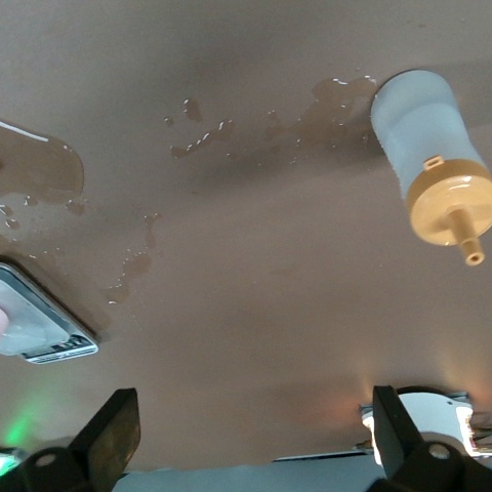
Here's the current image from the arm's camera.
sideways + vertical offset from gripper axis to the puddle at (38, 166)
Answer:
24.9 cm left and 11.6 cm up
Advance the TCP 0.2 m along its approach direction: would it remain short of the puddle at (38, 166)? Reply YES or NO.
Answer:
YES
